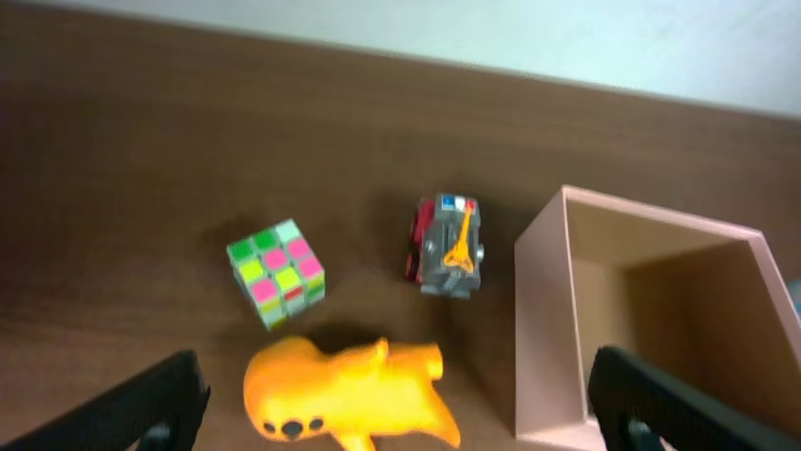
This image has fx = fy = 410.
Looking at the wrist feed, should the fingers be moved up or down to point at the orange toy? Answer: Move down in the image.
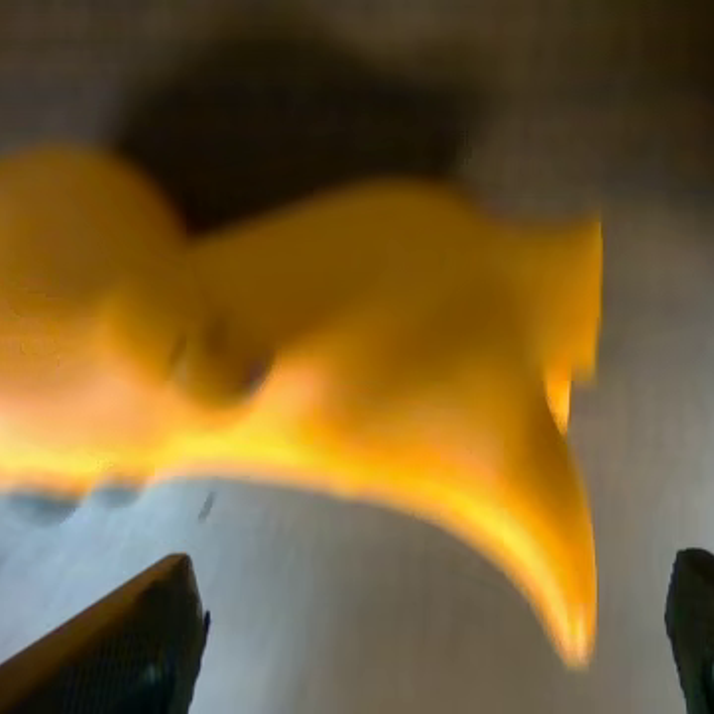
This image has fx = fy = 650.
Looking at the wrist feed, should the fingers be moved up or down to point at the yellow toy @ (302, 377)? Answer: Move up in the image.
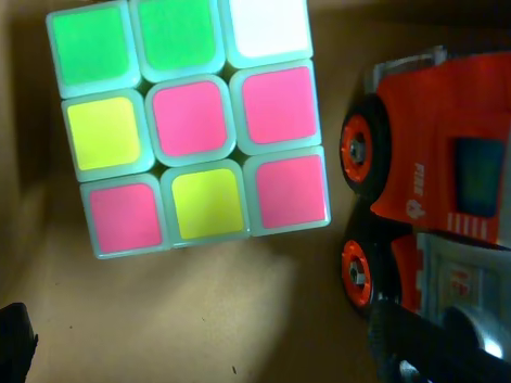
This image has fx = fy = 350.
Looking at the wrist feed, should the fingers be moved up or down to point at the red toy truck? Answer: Move up in the image.
